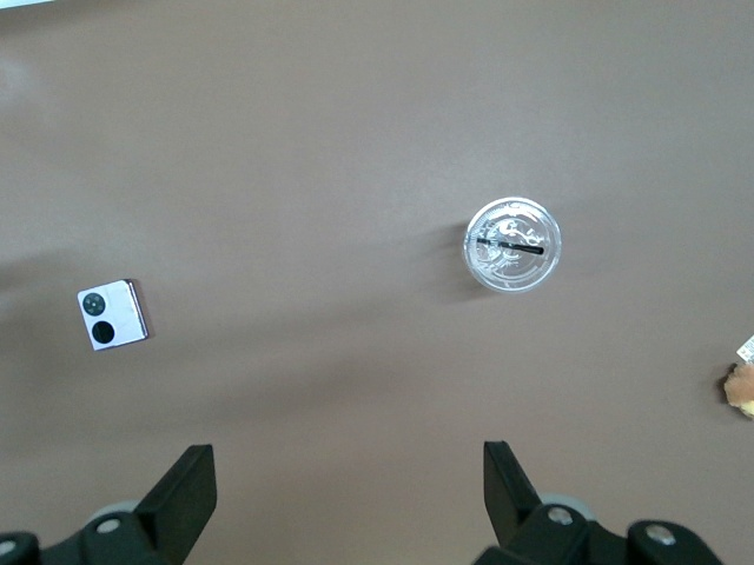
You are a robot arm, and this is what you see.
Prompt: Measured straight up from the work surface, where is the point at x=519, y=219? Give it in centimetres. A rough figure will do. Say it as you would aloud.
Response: eight centimetres

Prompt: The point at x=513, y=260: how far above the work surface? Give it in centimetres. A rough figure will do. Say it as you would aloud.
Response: eight centimetres

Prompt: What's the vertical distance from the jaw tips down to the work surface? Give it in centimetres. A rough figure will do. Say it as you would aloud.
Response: forty-five centimetres

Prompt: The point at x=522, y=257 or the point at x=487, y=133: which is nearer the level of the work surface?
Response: the point at x=487, y=133

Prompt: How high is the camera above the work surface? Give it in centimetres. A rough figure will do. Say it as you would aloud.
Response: sixty-one centimetres

